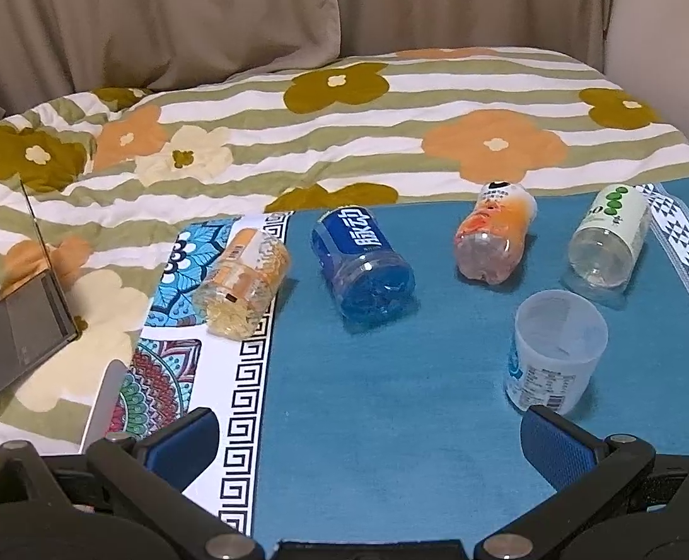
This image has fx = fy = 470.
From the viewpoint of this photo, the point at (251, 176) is ninety-three centimetres away.
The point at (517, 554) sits five centimetres from the camera.
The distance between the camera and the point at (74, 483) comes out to eight centimetres.
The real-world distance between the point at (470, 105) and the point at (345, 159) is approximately thirty-three centimetres.
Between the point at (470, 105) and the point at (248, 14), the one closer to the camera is the point at (470, 105).
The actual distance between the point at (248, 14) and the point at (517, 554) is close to one hundred forty-six centimetres.
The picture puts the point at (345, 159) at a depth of ninety-one centimetres.
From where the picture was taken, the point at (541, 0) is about one hundred twenty-two centimetres away.
